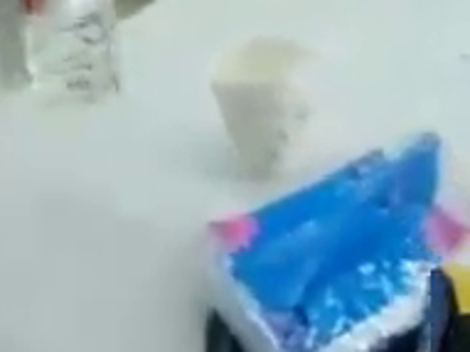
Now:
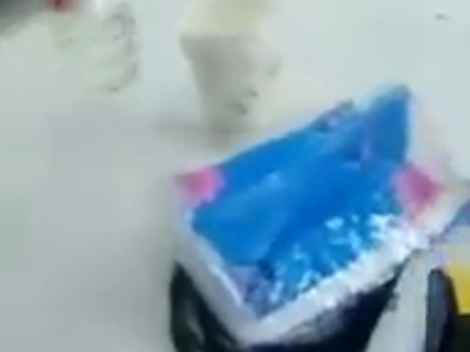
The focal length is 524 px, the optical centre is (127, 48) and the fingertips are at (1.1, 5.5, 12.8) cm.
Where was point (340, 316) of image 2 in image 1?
out of view
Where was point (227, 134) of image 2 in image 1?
[259, 180]
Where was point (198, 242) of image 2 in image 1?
[236, 288]
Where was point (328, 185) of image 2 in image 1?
[360, 232]
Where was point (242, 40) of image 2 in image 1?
[273, 88]
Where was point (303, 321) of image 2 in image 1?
out of view
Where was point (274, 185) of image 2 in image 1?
[309, 233]
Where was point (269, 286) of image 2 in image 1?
[304, 332]
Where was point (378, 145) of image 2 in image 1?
[408, 192]
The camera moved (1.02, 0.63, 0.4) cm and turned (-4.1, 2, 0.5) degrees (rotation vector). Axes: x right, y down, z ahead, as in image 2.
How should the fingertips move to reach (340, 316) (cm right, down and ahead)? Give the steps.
Same point in image 1: out of view, so can't triangulate
Depth ≈ 18.3 cm
Right of the camera ≈ 8.8 cm
Down from the camera ≈ 11.1 cm
Offset = (right, down, depth) - fingertips = (8.8, 11.1, 18.3) - (1.1, 5.5, 12.8) = (7.7, 5.6, 5.5) cm
Would the fingertips close on that exact spot? no
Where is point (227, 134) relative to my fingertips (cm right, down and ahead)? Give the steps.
Same point in image 1: (259, 180)
Lens distortion: too large to triangulate
Depth ≈ 35.7 cm
Right of the camera ≈ 7.0 cm
Down from the camera ≈ 5.9 cm
Offset = (right, down, depth) - fingertips = (7.0, 5.9, 35.7) - (1.1, 5.5, 12.8) = (5.9, 0.4, 22.9) cm
Would the fingertips close on that exact spot? no
